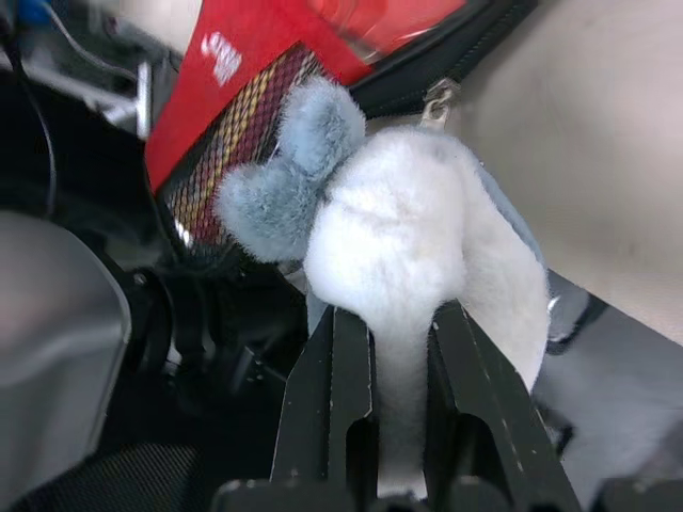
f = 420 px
[request] Please report the distance between the lens and the fluffy grey-white plush charm located at (396, 225). Reply in plain English.
[reply] Along the camera's viewing axis, the fluffy grey-white plush charm located at (396, 225) is 3.0 inches out.
[request] distance the fluffy grey-white plush charm located at (396, 225) and pixel (638, 197)
Reply in plain English.
[reply] The distance from the fluffy grey-white plush charm located at (396, 225) to pixel (638, 197) is 4.0 inches.
[request] If I'm looking through this camera, how far away is pixel (439, 70)? Reply in plain English.
[reply] The distance from the camera to pixel (439, 70) is 5.7 inches.
[request] What's the as-the-crow-flies distance from pixel (310, 138) to pixel (549, 51)? Reply in plain English.
[reply] The direct distance between pixel (310, 138) and pixel (549, 51) works out to 4.3 inches.
[request] How far from the camera would you say pixel (310, 138) is? Reply in plain English.
[reply] The camera sees pixel (310, 138) at a depth of 3.2 inches.
[request] Quick one: depth of pixel (196, 152)? Reply in plain English.
[reply] The camera sees pixel (196, 152) at a depth of 8.1 inches.
